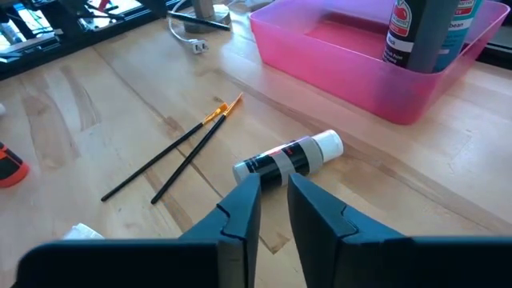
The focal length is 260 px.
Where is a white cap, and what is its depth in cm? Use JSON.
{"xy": [328, 139], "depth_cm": 23.4}
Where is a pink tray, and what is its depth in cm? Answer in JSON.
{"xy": [328, 45], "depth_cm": 27.5}
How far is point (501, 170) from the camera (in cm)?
22.1
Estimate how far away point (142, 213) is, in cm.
23.8
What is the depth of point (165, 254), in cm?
3.4
